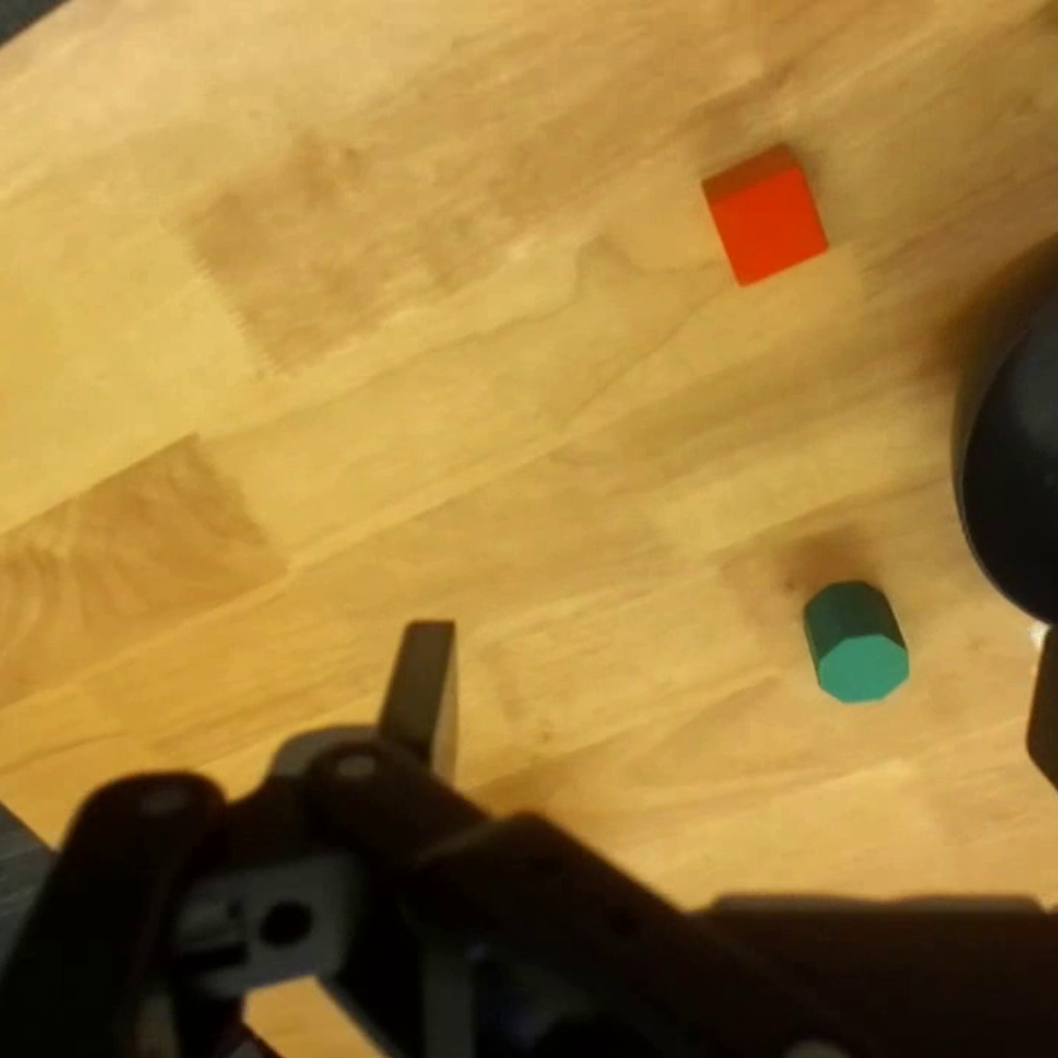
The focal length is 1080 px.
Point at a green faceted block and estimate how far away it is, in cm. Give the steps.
Pixel: (858, 648)
Endpoints: (839, 584), (872, 700)
Apparent span = sqrt((872 - 839)**2 + (700 - 584)**2) = 121 px
Physical span ~ 5.1 cm
Depth = focal length * physical span / apparent span = 1080 * 5.1 / 121 = 45.5 cm
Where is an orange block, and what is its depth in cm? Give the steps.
Pixel: (760, 200)
Endpoints: (744, 162), (786, 267)
Apparent span = sqrt((786 - 744)**2 + (267 - 162)**2) = 113 px
Physical span ~ 3.8 cm
Depth = focal length * physical span / apparent span = 1080 * 3.8 / 113 = 36.3 cm
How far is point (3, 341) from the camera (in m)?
0.429
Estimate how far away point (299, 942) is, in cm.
11.5
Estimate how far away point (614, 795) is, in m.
0.554
